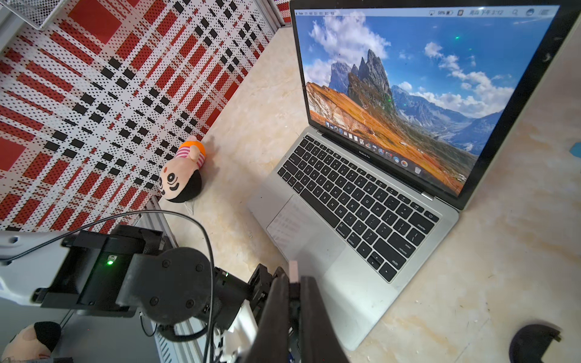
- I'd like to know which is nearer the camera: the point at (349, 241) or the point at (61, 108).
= point at (349, 241)
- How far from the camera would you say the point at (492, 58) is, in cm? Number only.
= 16.2
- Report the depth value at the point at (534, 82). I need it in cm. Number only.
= 15.2
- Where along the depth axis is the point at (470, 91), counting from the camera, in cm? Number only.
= 18.4
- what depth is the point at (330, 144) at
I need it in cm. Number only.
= 39.8
